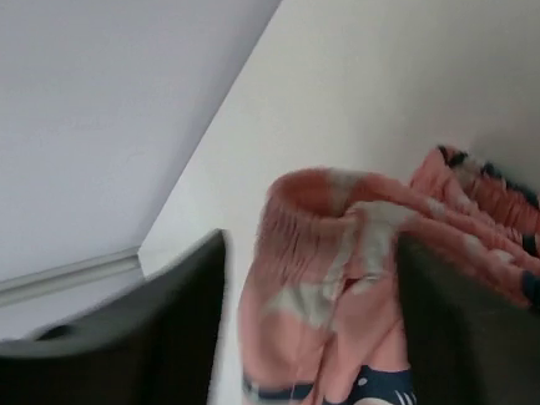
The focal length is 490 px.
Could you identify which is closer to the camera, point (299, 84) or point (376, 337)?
point (376, 337)

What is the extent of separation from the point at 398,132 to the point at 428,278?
0.129 m

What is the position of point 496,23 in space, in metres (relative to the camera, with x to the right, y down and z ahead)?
(0.083, -0.066, 0.172)

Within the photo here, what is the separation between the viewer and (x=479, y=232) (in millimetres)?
131

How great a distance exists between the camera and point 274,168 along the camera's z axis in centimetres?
33.3

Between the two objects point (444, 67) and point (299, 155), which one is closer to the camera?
point (444, 67)

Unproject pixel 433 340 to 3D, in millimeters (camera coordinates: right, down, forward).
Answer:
(35, 30, 100)

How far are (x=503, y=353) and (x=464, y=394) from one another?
2.0 centimetres

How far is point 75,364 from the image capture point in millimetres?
65

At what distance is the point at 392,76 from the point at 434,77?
1.05 inches

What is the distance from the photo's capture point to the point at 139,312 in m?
0.091

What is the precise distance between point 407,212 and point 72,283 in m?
0.552

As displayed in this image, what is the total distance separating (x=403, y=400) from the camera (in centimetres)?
17.6

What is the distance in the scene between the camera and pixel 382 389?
17.4 centimetres

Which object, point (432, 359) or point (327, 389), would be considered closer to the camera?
point (432, 359)

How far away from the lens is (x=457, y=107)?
0.193m

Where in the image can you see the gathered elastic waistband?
(308, 211)

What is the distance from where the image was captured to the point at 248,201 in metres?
0.369
